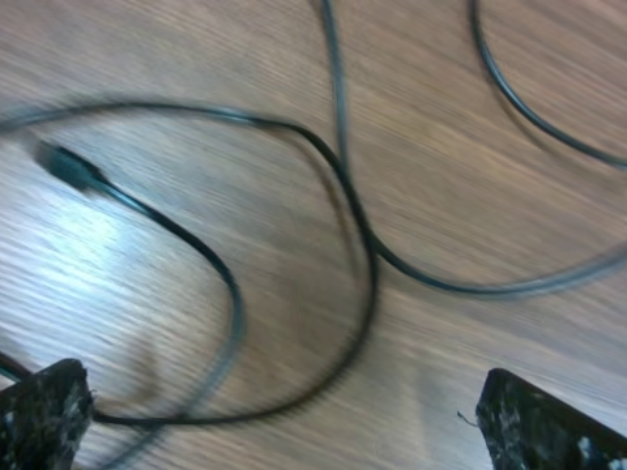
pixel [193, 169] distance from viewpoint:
15.3 centimeters
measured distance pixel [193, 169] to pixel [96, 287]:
5.4 centimeters
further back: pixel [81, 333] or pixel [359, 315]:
pixel [359, 315]
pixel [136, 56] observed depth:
15.2 centimeters
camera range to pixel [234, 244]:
15.4 centimeters
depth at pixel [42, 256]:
13.7 centimeters
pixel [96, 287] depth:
14.1 centimeters
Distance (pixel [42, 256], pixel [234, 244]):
6.5 centimeters
